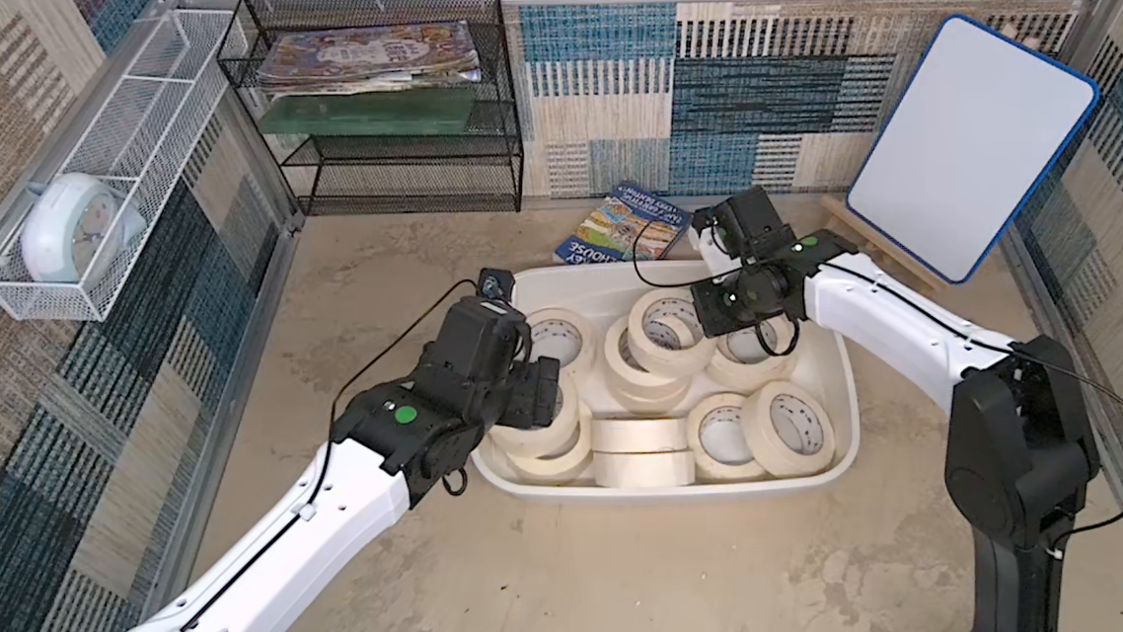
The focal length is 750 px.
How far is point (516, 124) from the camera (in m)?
1.138
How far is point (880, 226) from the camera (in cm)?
107.8
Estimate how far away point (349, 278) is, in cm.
115.1
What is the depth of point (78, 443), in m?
0.785
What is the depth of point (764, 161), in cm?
123.5
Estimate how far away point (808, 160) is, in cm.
123.3
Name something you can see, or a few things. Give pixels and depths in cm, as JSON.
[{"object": "masking tape roll eight", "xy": [611, 467], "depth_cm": 85.2}, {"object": "masking tape roll seven", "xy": [638, 434], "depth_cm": 87.3}, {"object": "green board on shelf", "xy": [448, 108], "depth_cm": 104.0}, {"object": "white round alarm clock", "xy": [73, 233], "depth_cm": 63.1}, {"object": "colourful puzzle box on shelf", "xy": [308, 58], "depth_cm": 86.0}, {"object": "black wire shelf rack", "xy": [376, 106], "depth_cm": 103.1}]
